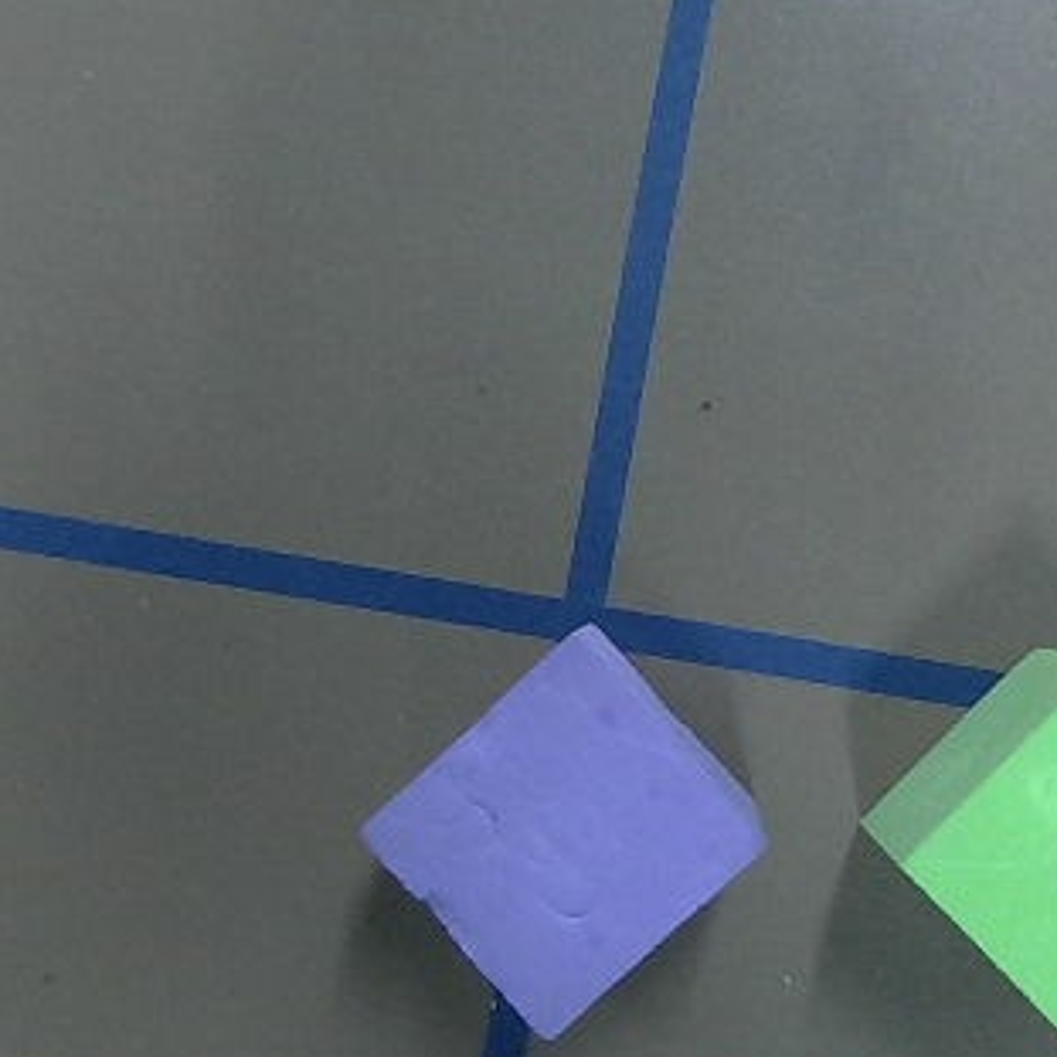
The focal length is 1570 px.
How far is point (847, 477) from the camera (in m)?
0.381
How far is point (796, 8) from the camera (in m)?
0.387
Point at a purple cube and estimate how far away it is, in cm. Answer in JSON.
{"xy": [572, 827], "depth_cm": 31.8}
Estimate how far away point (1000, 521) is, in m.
0.381
